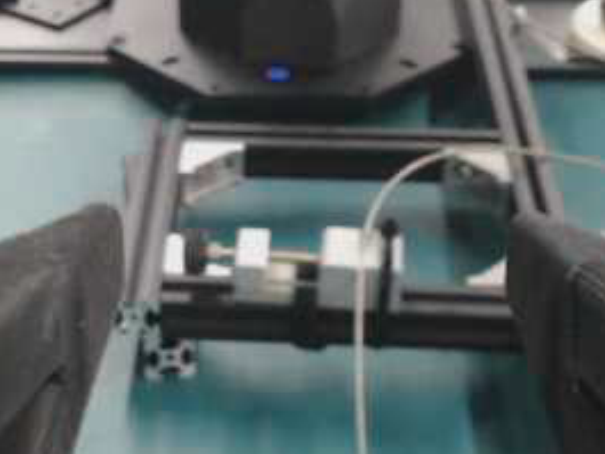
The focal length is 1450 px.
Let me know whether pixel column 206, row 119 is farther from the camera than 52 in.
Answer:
nope
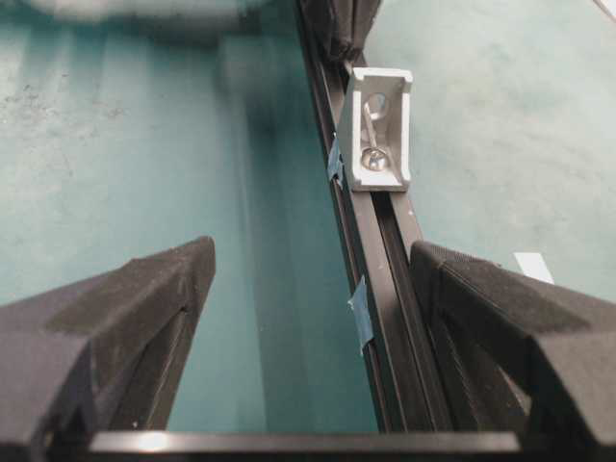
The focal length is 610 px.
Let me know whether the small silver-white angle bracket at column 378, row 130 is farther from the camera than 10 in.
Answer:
nope
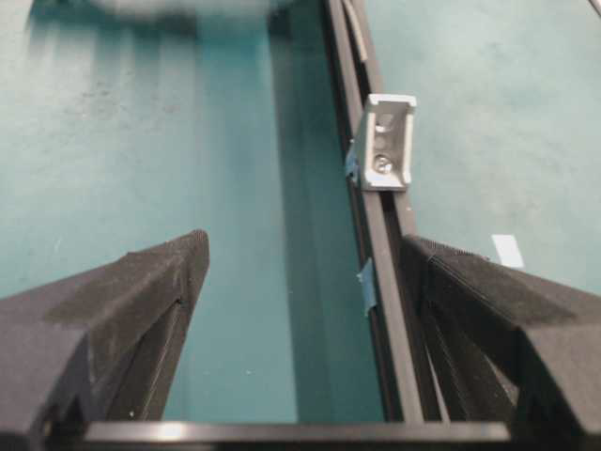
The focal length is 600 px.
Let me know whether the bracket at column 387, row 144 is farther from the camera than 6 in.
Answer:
yep
